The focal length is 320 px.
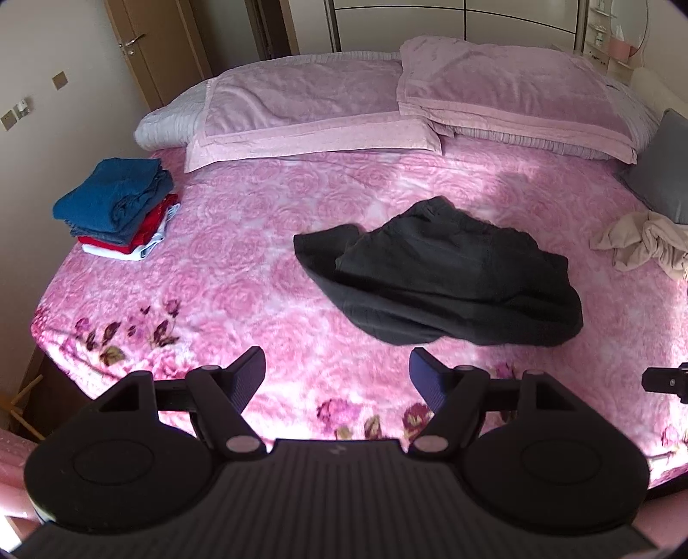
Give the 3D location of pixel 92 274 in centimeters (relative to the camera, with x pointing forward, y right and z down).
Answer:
(68.1, -67.2, 0.4)

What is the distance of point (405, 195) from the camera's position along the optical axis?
73.1 centimetres

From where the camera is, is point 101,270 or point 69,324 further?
point 101,270

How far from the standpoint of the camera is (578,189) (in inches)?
26.59

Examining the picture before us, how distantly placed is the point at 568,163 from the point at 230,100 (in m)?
1.070

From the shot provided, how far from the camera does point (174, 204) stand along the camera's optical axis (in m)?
0.810

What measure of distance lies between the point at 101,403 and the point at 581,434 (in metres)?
0.124

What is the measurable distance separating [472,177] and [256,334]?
637mm

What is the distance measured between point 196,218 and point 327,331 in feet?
1.640

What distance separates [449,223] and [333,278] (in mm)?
305

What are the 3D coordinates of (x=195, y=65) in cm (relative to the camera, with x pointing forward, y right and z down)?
(205.6, -118.9, -173.4)

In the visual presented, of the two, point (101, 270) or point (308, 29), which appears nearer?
point (101, 270)

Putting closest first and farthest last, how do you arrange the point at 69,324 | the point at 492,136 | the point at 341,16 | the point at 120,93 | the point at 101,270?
the point at 69,324 → the point at 101,270 → the point at 492,136 → the point at 120,93 → the point at 341,16

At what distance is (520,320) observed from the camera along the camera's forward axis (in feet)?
1.416

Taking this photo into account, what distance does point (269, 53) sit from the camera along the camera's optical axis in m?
3.174

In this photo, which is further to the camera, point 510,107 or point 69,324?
point 510,107

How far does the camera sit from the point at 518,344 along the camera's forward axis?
42.5 centimetres

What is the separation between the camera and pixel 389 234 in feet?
1.963

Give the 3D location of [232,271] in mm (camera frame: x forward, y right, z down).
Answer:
(640, -220, -2)

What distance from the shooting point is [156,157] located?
40.28 inches

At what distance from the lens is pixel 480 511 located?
38mm

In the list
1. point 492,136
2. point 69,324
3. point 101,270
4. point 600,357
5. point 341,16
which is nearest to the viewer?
point 600,357

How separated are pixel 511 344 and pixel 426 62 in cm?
81.6
